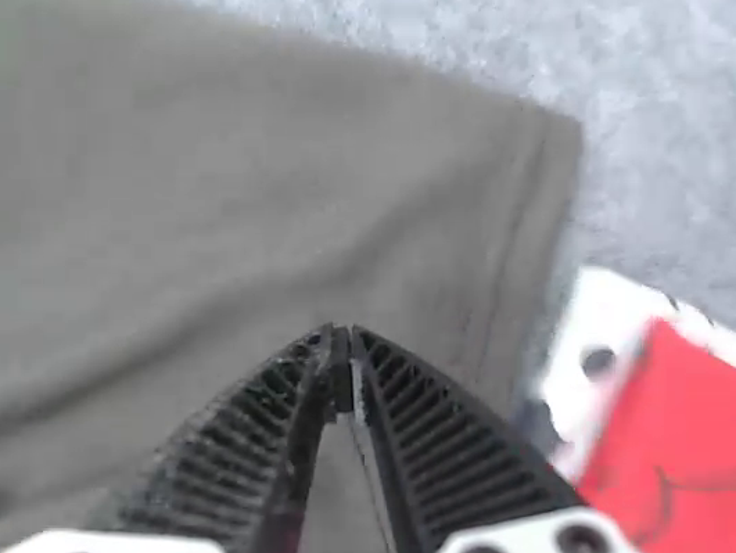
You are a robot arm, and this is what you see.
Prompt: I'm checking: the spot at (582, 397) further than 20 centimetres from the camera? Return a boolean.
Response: False

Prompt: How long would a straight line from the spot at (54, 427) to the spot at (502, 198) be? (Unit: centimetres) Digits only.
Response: 13.6

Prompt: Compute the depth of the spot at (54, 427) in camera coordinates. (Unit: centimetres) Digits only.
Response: 17.4

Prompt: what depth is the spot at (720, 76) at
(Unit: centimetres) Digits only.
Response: 17.5

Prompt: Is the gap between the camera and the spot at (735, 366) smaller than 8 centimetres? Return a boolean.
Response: False

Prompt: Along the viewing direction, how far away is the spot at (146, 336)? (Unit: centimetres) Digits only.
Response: 17.2

